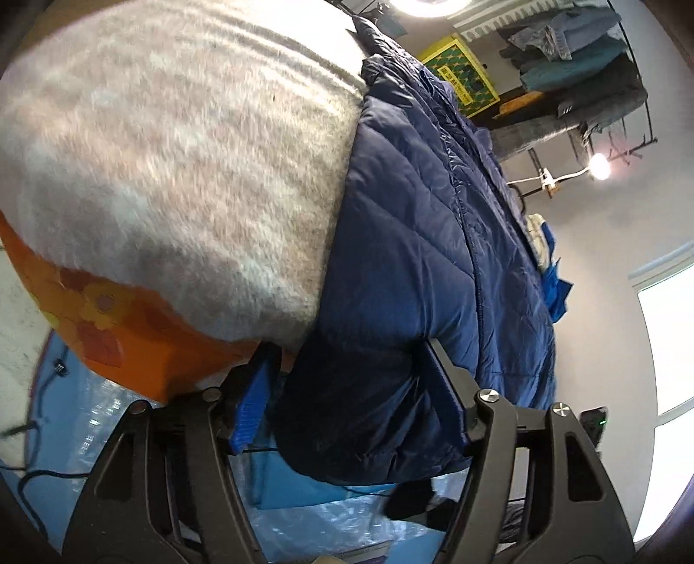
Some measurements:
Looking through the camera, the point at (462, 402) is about 2.8 inches away.
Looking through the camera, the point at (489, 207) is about 9.0 inches away.
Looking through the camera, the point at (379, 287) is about 4.2 inches away.
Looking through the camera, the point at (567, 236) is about 51.8 inches away.
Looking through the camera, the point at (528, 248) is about 17.6 inches away.
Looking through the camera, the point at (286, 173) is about 4.1 inches away.
